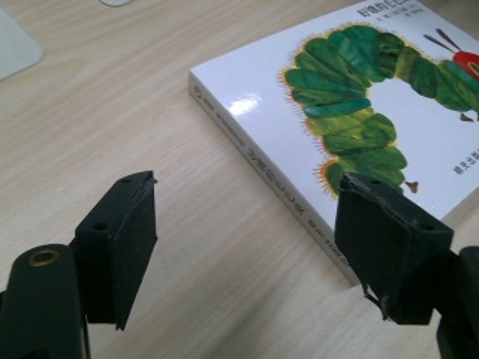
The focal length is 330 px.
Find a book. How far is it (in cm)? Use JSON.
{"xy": [370, 93], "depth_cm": 16.8}
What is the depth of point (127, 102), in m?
0.17
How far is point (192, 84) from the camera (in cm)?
16.9
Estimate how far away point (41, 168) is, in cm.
14.5
